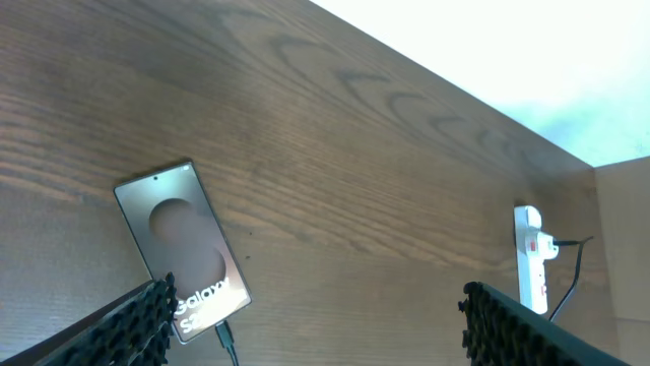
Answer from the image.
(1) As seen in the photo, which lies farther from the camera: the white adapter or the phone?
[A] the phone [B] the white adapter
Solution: B
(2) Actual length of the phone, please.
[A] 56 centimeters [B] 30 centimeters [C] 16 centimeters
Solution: C
